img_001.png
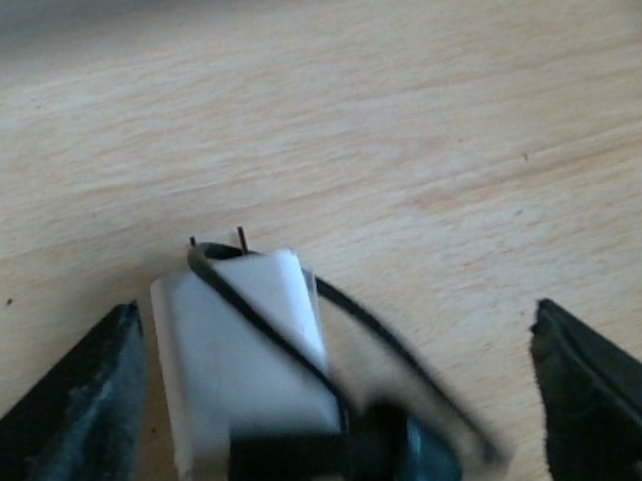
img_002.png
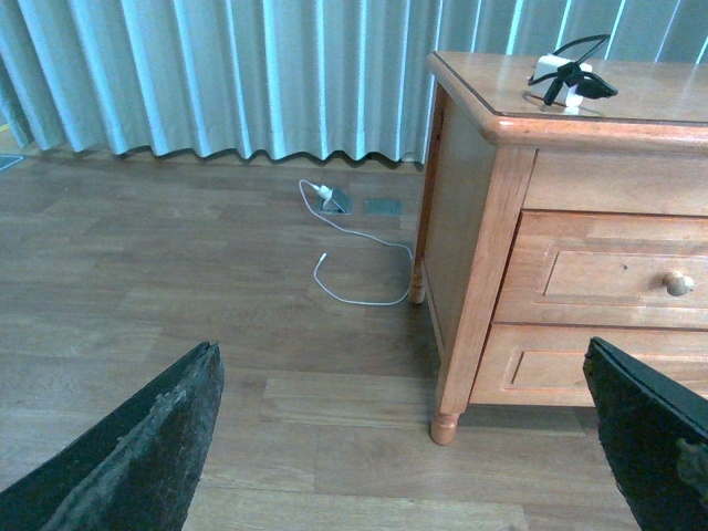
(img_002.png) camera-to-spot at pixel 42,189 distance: 146.9 cm.
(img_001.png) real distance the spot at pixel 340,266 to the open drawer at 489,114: 7.7 cm.
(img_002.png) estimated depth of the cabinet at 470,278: 49.8 cm.
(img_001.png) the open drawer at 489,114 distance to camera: 23.9 cm.
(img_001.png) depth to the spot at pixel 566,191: 22.9 cm.
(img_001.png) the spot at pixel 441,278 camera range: 21.1 cm.
